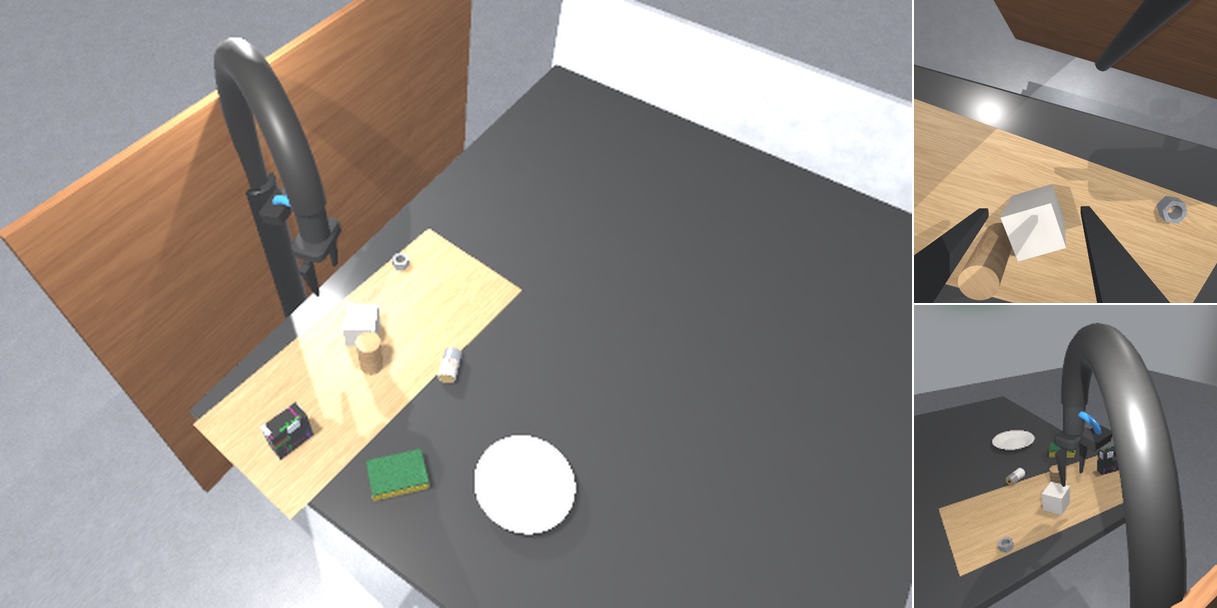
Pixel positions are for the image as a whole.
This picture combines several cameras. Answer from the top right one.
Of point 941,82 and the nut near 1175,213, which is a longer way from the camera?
the nut near 1175,213
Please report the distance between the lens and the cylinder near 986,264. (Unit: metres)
0.210 metres
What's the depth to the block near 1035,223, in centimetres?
22.3 centimetres
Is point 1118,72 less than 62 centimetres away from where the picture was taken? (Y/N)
N
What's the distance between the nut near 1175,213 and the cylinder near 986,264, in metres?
0.258 metres
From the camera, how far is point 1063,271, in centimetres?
30.7 centimetres
